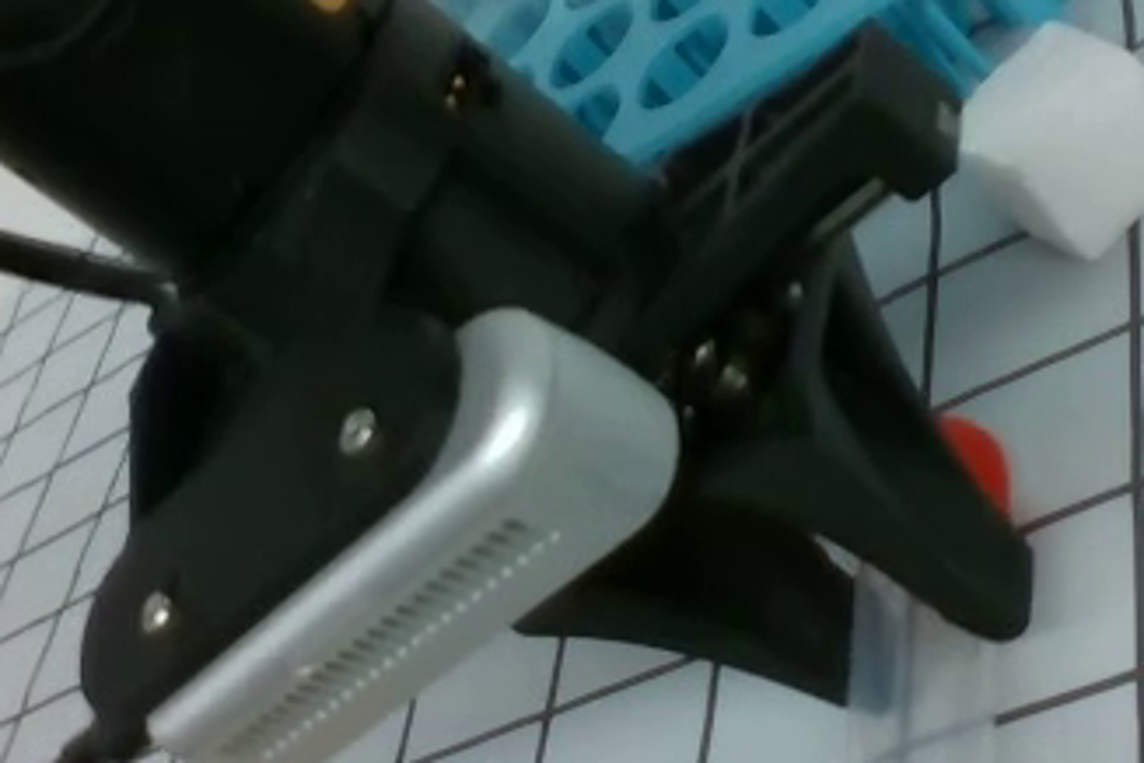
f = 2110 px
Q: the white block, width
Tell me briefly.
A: Around 3.7 cm, I'd say.
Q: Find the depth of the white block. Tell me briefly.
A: Roughly 39.2 cm from the viewpoint.
